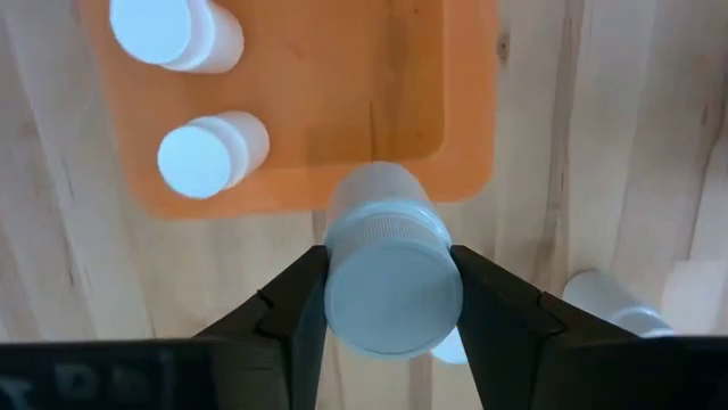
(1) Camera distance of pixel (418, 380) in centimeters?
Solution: That's 30.0 cm.
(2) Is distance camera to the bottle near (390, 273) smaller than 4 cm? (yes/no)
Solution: no
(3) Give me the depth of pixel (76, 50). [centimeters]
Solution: Looks like 22.8 cm.
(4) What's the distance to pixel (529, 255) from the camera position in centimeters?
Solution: Maybe 26.9 cm.
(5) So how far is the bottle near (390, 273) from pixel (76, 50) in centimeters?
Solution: The distance is about 25.6 cm.
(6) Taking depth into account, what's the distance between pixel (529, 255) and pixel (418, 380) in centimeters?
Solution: Somewhere around 13.5 cm.
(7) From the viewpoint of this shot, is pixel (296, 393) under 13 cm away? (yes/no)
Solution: yes
